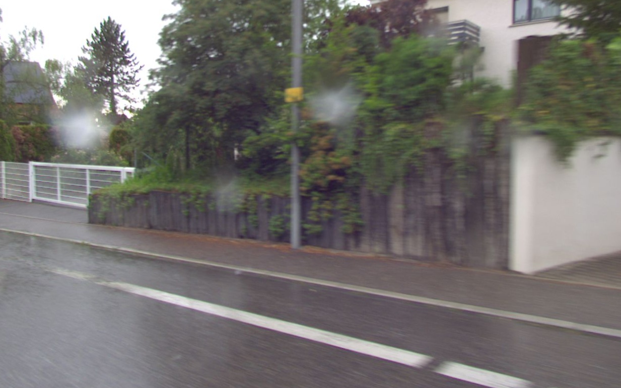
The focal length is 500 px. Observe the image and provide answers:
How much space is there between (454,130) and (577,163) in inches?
57.5

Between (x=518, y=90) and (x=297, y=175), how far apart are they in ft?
11.0

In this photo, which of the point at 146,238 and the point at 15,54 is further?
the point at 15,54

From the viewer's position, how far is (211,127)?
376 inches

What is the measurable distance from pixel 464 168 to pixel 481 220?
66 cm

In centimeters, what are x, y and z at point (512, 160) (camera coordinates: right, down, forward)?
(240, -40, 616)

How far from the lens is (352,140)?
7371mm

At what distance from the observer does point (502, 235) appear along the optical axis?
20.6ft

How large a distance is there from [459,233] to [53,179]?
1431cm

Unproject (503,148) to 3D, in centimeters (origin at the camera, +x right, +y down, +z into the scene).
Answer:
(231, -54, 619)

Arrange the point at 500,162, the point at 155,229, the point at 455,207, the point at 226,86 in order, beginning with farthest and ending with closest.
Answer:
the point at 155,229, the point at 226,86, the point at 455,207, the point at 500,162

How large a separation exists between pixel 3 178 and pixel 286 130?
15.7m

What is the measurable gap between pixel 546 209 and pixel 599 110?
5.65ft

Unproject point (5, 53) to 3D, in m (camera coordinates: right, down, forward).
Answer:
(-19.13, -8.54, 29.81)

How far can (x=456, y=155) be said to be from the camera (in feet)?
21.5

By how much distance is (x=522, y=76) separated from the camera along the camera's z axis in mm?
7620

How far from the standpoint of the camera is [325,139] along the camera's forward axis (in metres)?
7.60

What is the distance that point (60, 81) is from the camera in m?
31.2

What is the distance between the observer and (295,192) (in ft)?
27.6

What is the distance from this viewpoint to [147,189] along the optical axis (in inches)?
442

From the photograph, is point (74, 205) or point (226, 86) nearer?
point (226, 86)

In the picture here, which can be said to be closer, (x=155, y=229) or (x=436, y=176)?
(x=436, y=176)

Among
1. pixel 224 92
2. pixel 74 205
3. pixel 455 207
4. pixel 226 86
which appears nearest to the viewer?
pixel 455 207
